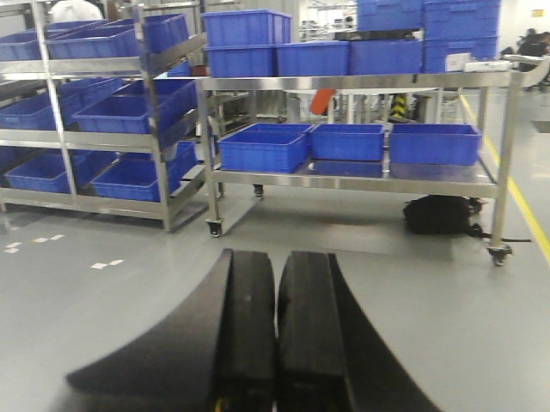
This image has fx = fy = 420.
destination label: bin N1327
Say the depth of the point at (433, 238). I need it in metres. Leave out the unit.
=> 2.17
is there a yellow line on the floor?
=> yes, there's a yellow line running along the floor on the right.
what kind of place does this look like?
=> it looks like a warehouse or workshop with a smooth grey floor.
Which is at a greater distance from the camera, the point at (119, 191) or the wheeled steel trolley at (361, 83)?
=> point at (119, 191)
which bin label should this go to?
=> bin N1327
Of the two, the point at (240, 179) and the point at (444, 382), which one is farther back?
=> point at (240, 179)
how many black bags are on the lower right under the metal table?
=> just one
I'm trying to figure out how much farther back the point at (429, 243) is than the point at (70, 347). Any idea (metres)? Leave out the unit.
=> 0.61
